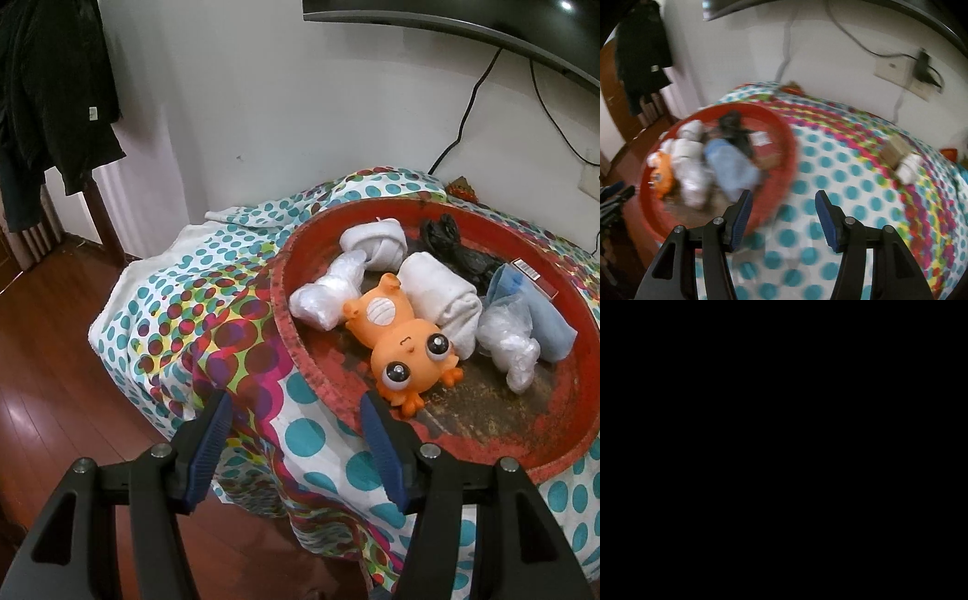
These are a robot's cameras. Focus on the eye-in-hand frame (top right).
Is the tray at pixel <791, 147> less than 0.1 metres out from the lens?
Options: No | Yes

No

What is the depth value of the cloth at pixel <841, 175>?
Options: 0.42 metres | 0.22 metres | 0.82 metres | 1.59 metres

0.22 metres

Say whether the small cardboard box at pixel <894, 150> is located less than 0.09 metres from the camera that shot this.
Options: No | Yes

No

I'd like the distance from the camera to point <718, 248>.
Options: 0.03 metres | 0.05 metres

0.05 metres

Assess if point <749, 180> is at a larger distance from the camera than point <787, 69>.
Options: Yes | No

No

I need the actual distance from the cloth at pixel <841, 175> to the small cardboard box at pixel <894, 150>, not the on-screen one.
Options: 0.36 metres | 0.25 metres | 0.17 metres | 0.12 metres

0.12 metres

How far is point <671, 190> from me, looking through this camera?
Options: 0.20 metres | 0.11 metres

0.20 metres

